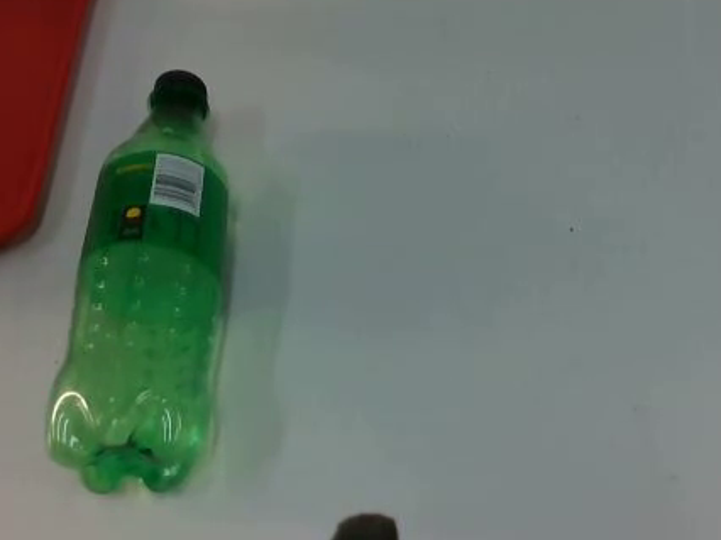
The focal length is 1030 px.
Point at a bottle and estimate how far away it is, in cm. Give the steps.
Pixel: (132, 391)
Edge pixels: (78, 275), (220, 289)
Span in pixels = sqrt((220 - 78)^2 + (289 - 275)^2) = 143 px
Real span ≈ 6.1 cm
Distance = focal length * real span / span in pixels = 1030 * 6.1 / 143 = 43.9 cm
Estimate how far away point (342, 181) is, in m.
0.56
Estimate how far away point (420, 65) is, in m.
0.62
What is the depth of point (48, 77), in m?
0.63
